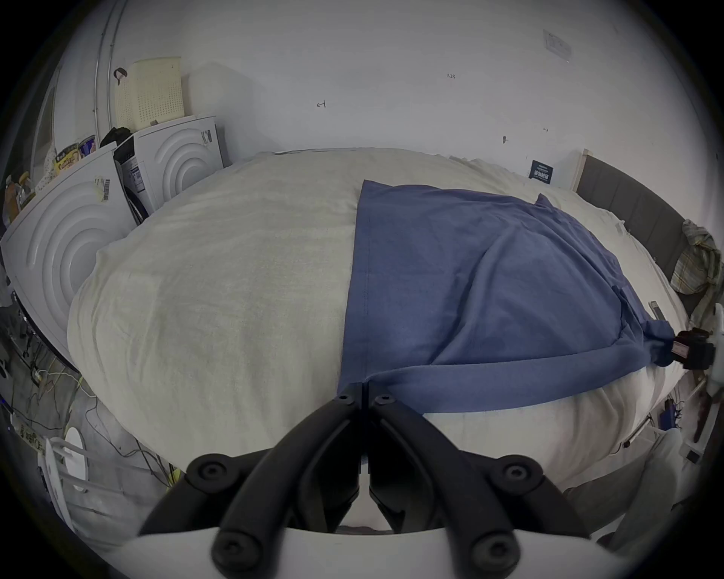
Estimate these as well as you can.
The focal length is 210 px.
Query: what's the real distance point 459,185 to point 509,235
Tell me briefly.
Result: The estimated distance from point 509,235 to point 459,185 is 26.8 cm.
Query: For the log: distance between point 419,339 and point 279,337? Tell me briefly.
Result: The vector from point 419,339 to point 279,337 has a length of 12.1 cm.
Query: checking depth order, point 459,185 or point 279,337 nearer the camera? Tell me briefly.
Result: Of point 459,185 and point 279,337, the lower depth value goes to point 279,337.
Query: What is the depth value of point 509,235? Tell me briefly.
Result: From the lens, point 509,235 is about 28.1 cm away.
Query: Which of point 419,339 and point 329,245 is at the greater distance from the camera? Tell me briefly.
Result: Seen from the camera, of point 419,339 and point 329,245 the further one is point 329,245.
